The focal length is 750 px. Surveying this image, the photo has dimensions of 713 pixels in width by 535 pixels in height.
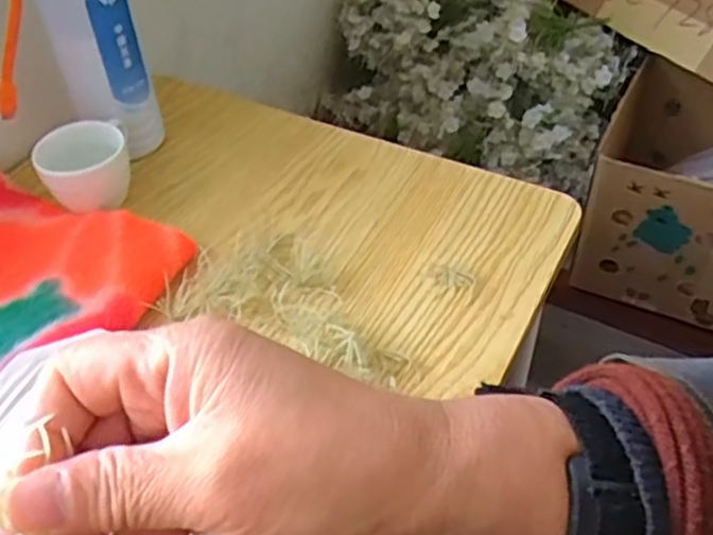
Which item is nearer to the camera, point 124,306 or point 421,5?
point 124,306

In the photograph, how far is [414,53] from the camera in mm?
858

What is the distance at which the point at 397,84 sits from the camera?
0.900 metres

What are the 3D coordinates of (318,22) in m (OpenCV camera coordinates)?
(-0.045, -0.294, 0.901)

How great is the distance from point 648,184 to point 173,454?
22.07 inches

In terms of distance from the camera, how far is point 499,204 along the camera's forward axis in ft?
1.720

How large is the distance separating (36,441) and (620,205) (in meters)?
0.598

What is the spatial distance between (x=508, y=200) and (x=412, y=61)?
1.292 feet

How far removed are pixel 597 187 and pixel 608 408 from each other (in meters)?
0.485

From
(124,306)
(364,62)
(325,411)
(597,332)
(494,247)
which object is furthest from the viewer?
(364,62)

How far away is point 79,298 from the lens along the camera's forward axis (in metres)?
0.441

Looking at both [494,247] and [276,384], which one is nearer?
[276,384]

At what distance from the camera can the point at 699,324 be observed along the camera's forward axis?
73.5 cm

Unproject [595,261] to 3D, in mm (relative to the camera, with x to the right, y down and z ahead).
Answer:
(240, -6, 749)

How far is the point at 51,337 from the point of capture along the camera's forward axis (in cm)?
41.9

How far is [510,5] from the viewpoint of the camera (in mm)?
804

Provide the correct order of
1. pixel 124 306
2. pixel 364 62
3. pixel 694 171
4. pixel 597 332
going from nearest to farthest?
pixel 124 306 → pixel 694 171 → pixel 597 332 → pixel 364 62

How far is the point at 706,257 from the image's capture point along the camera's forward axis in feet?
2.243

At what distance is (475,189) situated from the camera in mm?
532

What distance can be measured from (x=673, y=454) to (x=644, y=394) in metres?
0.022

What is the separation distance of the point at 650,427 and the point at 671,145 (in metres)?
0.701

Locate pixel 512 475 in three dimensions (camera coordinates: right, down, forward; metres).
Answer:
(0.045, 0.060, 0.217)

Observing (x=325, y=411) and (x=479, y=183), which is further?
(x=479, y=183)
